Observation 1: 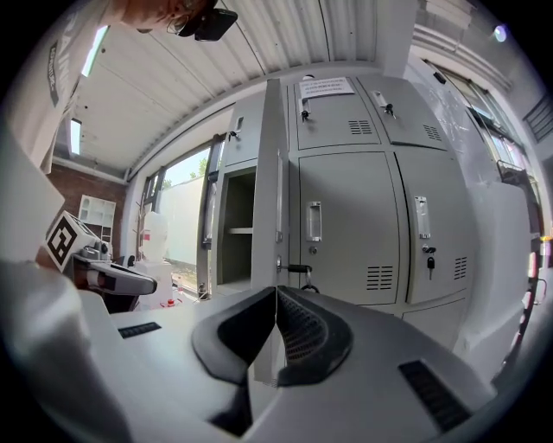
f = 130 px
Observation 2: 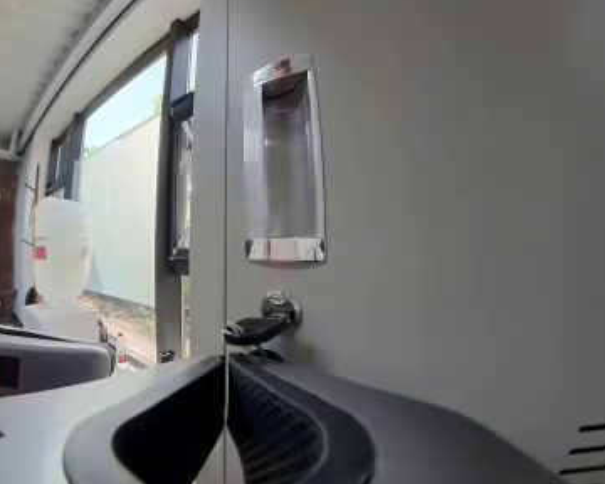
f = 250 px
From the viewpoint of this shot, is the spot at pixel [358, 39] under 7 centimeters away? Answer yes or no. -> No.
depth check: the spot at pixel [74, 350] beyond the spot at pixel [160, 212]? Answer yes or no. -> No.
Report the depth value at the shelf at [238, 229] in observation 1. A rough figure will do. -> 47 centimeters.
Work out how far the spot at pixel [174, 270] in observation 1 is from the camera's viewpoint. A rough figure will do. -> 165 centimeters.
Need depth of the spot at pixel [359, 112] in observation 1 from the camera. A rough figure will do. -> 32 centimeters.
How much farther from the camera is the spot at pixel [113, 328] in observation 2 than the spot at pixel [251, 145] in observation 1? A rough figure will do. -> 103 centimeters.
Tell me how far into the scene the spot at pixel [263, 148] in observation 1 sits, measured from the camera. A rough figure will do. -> 13 centimeters.
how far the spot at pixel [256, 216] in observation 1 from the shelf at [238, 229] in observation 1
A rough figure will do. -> 37 centimeters.
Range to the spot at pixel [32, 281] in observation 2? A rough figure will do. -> 188 centimeters.
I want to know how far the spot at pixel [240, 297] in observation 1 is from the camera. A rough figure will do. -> 9 centimeters.
